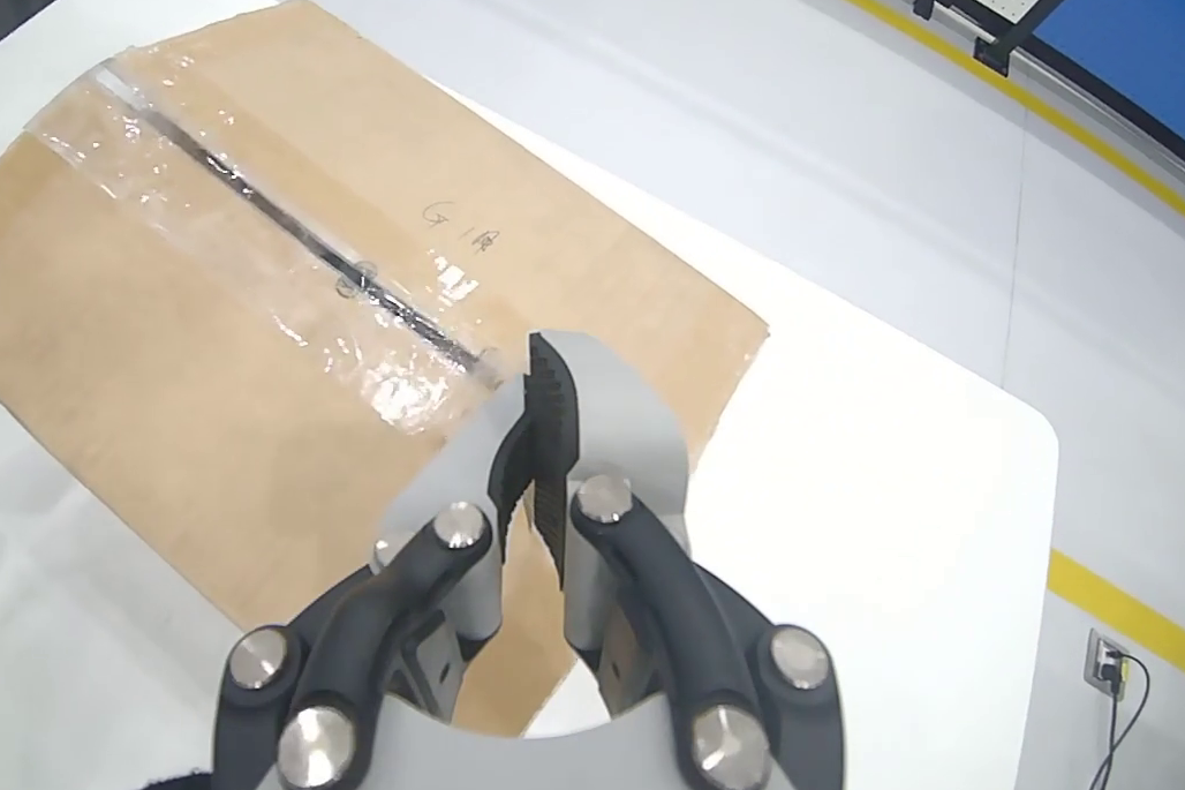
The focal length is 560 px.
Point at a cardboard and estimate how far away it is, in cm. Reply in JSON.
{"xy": [202, 371], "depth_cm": 21.1}
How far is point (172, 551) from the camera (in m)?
0.190
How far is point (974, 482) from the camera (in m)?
0.449
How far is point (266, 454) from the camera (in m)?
0.205
